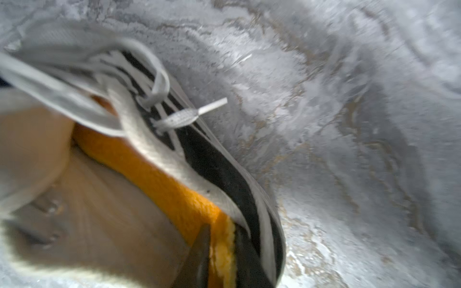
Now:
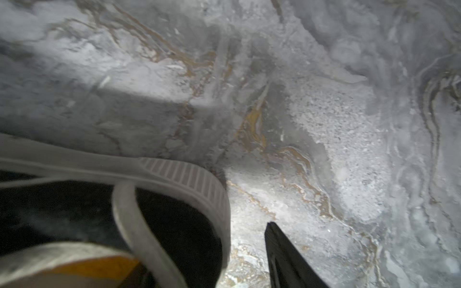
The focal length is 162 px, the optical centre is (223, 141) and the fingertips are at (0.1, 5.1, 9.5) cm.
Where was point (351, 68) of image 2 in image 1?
[449, 85]
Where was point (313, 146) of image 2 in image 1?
[406, 148]
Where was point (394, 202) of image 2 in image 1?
out of view
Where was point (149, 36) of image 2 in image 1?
[286, 34]
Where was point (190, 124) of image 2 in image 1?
[298, 100]
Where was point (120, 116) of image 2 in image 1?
[249, 81]
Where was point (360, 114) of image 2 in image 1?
[459, 128]
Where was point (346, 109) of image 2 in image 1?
[444, 121]
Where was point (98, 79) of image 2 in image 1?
[244, 54]
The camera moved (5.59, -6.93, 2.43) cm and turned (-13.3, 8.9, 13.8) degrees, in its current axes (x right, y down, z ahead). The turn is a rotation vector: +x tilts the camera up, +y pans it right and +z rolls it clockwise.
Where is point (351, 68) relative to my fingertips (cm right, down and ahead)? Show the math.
Match in image 1: (449, 85)
Lens distortion: small
Corrected for the turn = (449, 85) rotated by (13.3, -8.9, -13.8) degrees = (390, 4)
Disparity in y = 4 - 68 = -64 px
Pixels from centre = 4 - 141 = -137 px
Depth = (focal length · move down - pixels from centre · move ahead) / disparity = (162 · (-6.93) - (-137) · 2.43) / (-64) = (-1122.66 - (-332.91)) / (-64) = -789.75 / (-64) = 12.3 cm
Right of the camera ≈ 9.8 cm
Down from the camera ≈ -5.2 cm
Offset = (right, down, depth) - fingertips = (9.8, -5.2, 12.3) - (0.1, 5.1, 9.5) = (9.7, -10.3, 2.8) cm
Between the fingers? no
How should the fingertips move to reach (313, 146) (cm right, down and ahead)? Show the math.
Match in image 1: (406, 148)
Lens distortion: small
Corrected for the turn = (406, 148) rotated by (13.3, -8.9, -13.8) degrees = (356, 75)
Disparity in y = 75 - 146 = -71 px
Pixels from centre = 75 - 141 = -66 px
Depth = (focal length · move down - pixels from centre · move ahead) / disparity = (162 · (-6.93) - (-66) · 2.43) / (-71) = (-1122.66 - (-160.38)) / (-71) = -962.28 / (-71) = 13.6 cm
Right of the camera = (x - centre x) · depth / focal length = (313 - 223) · 13.6 / 162 = 7.6 cm
Down from the camera = (y - centre y) · depth / focal length = (146 - 141) · 13.6 / 162 = 0.4 cm
Offset = (right, down, depth) - fingertips = (7.6, 0.4, 13.6) - (0.1, 5.1, 9.5) = (7.5, -4.7, 4.1) cm
Between the fingers? no
